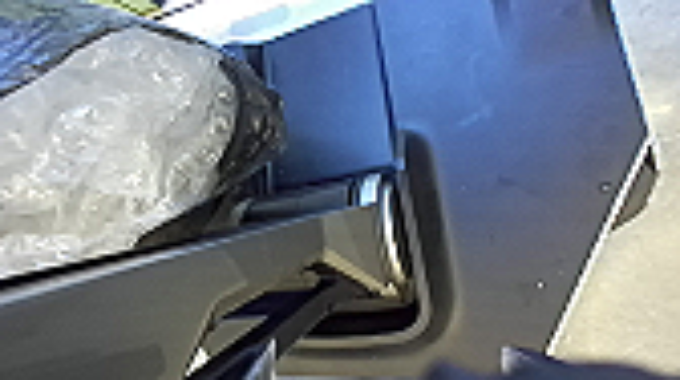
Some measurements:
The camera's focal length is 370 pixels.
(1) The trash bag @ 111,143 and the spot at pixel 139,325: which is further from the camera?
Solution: The trash bag @ 111,143
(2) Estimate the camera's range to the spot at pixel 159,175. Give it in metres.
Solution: ~0.229 metres
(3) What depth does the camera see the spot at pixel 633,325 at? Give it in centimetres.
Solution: ~56.5 centimetres
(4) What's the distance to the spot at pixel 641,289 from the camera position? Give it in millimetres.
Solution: ~564 millimetres
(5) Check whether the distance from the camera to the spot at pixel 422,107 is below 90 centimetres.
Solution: Yes
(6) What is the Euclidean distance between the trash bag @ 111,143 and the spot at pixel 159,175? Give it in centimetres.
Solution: ~3.3 centimetres
